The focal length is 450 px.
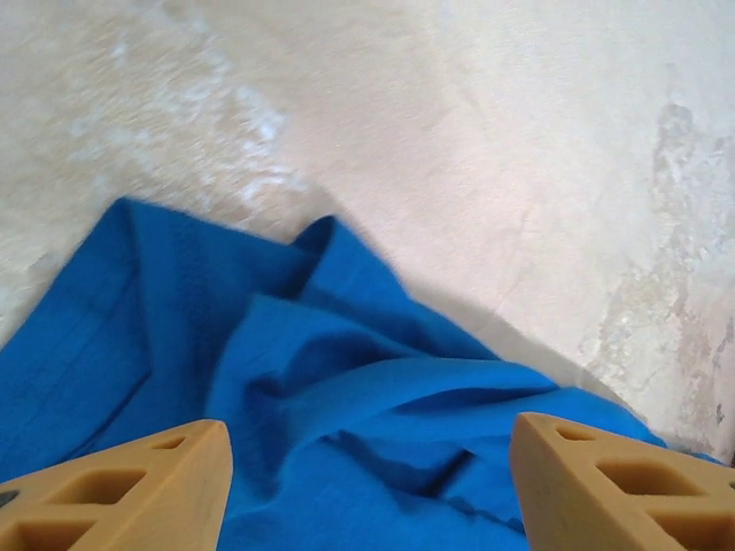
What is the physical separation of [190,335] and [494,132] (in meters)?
0.18

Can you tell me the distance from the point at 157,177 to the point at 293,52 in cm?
6.8

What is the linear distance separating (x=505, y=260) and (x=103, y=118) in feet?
0.65

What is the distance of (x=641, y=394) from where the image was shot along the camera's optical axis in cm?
36.8

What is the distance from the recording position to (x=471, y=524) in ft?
0.79

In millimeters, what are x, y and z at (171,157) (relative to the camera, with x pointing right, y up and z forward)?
(-63, 38, 146)

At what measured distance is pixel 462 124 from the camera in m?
0.21

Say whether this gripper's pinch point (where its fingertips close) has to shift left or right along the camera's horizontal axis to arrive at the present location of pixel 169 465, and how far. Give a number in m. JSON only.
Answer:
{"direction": "left", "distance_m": 0.032}

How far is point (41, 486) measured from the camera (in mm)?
66

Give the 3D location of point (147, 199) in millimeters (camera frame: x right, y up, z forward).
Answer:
(-69, 24, 143)

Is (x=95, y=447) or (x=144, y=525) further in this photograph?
(x=95, y=447)

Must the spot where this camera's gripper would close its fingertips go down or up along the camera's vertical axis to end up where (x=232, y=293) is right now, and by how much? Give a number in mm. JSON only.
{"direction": "up", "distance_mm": 27}

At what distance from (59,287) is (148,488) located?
0.09 m

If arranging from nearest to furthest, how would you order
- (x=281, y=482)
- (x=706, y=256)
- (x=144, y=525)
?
(x=144, y=525) → (x=281, y=482) → (x=706, y=256)

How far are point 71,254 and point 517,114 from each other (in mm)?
213

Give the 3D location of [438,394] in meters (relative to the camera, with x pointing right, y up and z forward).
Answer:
(0.032, -0.052, 0.192)

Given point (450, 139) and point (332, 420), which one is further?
point (450, 139)

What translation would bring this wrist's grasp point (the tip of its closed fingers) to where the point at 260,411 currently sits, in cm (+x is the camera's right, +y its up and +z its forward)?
(-3.1, -0.6, 3.6)

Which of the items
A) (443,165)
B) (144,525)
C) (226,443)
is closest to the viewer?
(144,525)

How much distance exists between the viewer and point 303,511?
0.596ft

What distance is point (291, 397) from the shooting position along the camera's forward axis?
0.13 meters

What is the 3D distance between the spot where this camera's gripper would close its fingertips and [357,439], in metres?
0.11

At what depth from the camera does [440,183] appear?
21.2 cm

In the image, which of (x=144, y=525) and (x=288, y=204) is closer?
(x=144, y=525)

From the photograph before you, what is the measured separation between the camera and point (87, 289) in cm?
13.6

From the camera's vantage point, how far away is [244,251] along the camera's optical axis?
15.2 centimetres

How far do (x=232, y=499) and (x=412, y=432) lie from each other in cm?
8.7
